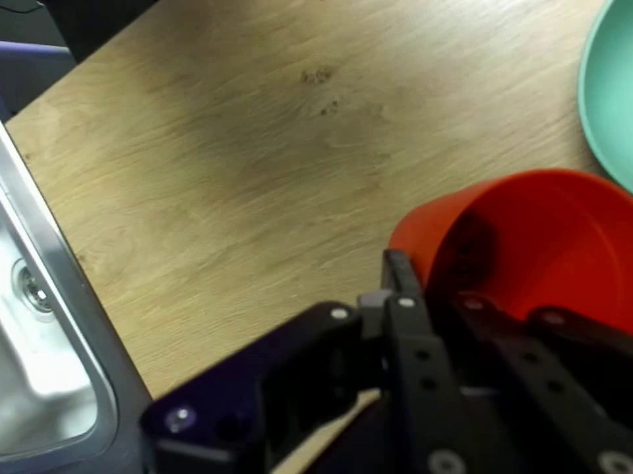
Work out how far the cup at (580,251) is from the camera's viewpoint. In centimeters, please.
18.8
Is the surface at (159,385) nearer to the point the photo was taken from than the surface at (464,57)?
nope
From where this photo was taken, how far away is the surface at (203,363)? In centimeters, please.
51.5
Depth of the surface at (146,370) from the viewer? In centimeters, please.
54.9
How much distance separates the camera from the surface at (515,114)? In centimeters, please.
34.0
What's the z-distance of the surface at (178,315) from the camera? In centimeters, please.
50.8
